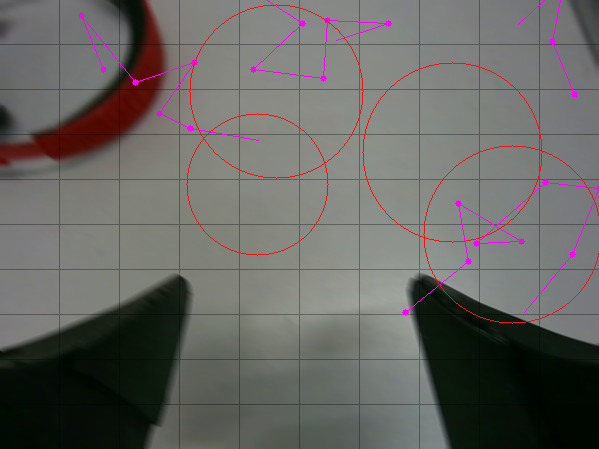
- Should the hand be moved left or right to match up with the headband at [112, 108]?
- left
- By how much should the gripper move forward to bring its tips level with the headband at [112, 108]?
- 14.1 cm
